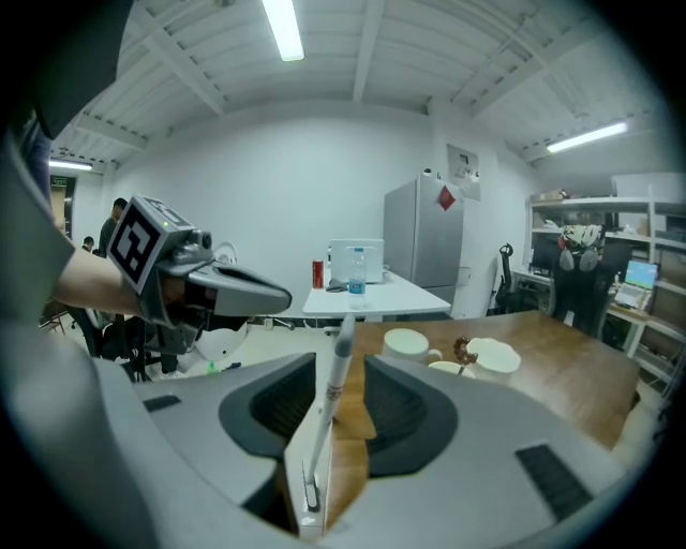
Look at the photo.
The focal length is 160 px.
### How far does pixel (360,325) lie from the point of view of this shot? Measure in feet.
Estimated at 1.7 ft.

### Compared with pixel (277,133), is pixel (331,243) closer to the camera?
Yes.

### Between pixel (274,223) and pixel (447,312), which is nearer the lens?
Closer: pixel (447,312)

### At what distance from the camera does pixel (307,217) appear? Measure in feet.
Depth: 5.3 ft.

